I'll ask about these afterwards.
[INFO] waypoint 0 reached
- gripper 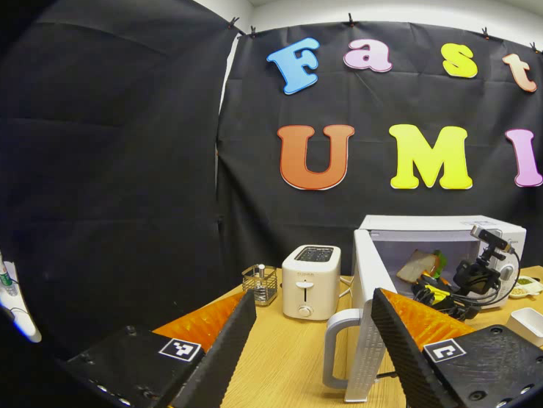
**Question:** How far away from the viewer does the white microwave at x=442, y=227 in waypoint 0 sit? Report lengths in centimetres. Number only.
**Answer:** 42.2

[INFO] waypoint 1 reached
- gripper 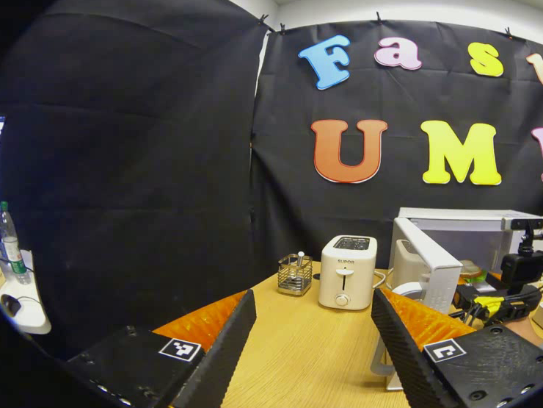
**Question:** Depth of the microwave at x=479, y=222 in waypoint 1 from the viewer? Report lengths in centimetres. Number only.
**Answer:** 35.1

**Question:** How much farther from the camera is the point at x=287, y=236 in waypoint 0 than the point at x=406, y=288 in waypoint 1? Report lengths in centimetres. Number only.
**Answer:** 75.7

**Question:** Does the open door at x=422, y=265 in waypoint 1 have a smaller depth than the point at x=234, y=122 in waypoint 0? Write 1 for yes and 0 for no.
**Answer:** 1

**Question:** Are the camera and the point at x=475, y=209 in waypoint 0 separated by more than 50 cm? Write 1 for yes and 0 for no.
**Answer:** 1

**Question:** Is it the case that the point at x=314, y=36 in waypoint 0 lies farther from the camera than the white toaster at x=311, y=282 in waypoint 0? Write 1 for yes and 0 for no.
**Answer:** 1

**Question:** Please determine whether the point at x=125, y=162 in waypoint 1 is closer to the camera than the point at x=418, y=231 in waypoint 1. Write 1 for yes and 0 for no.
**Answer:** 0

